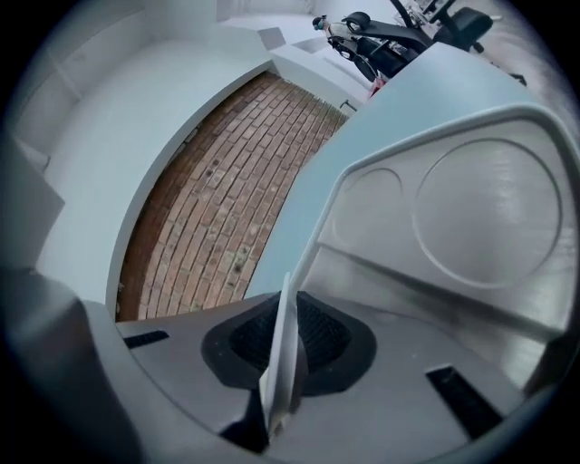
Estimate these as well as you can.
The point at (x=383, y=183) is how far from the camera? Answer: About 4.7 in
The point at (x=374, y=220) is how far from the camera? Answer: About 4.6 in
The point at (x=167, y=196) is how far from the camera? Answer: About 22.6 in
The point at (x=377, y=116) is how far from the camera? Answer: About 8.3 in
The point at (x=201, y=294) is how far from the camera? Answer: About 23.5 in
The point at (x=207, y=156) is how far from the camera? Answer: About 25.9 in
